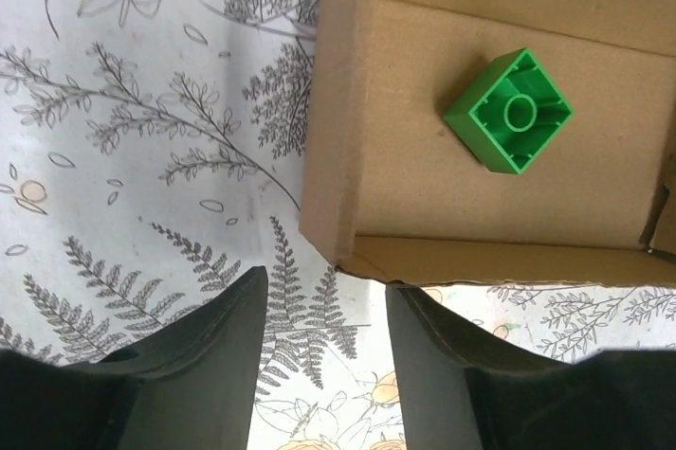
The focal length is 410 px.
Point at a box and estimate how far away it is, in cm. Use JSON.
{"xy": [612, 217], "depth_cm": 19.2}
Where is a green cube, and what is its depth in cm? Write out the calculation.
Pixel: (509, 113)
Edges: (478, 79), (544, 145)
Span in pixels = sqrt((544 - 478)^2 + (145 - 79)^2) = 93 px
Actual span ≈ 3.6 cm
Distance = focal length * actual span / span in pixels = 410 * 3.6 / 93 = 15.9 cm
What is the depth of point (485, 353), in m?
0.075
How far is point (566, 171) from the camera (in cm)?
18.1
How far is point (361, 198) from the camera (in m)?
0.161
